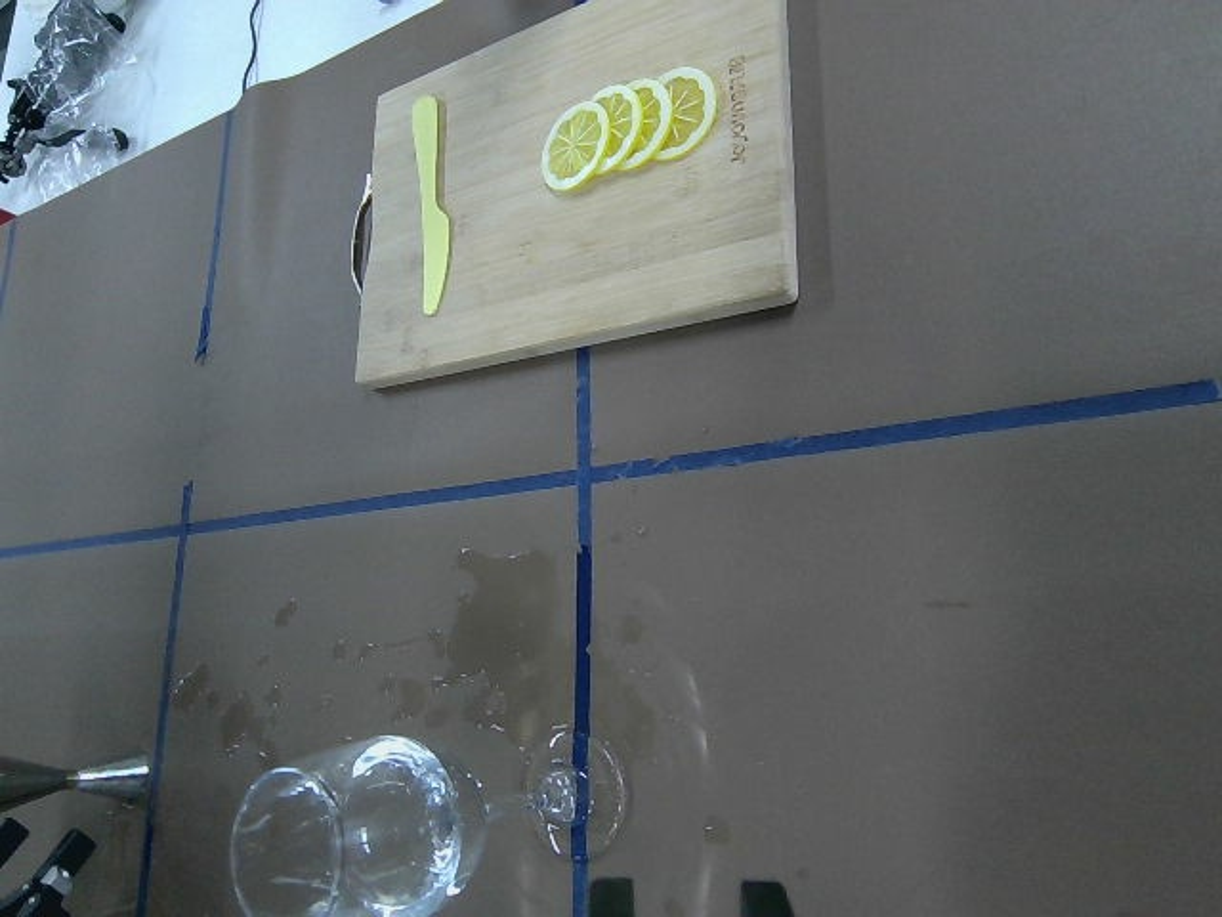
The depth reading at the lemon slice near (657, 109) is 0.53 m.
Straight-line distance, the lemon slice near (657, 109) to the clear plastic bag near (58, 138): 1.02 m.
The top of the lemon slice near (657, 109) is 0.03 m above the table.
